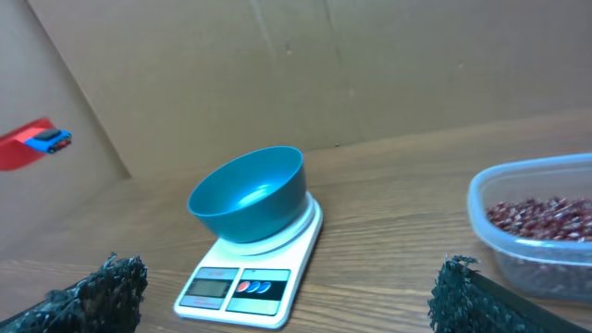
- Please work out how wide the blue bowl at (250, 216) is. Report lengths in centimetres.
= 13.8
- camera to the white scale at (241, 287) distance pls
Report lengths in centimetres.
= 34.9
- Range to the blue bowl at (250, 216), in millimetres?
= 346
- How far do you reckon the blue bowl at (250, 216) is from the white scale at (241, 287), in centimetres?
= 8.3
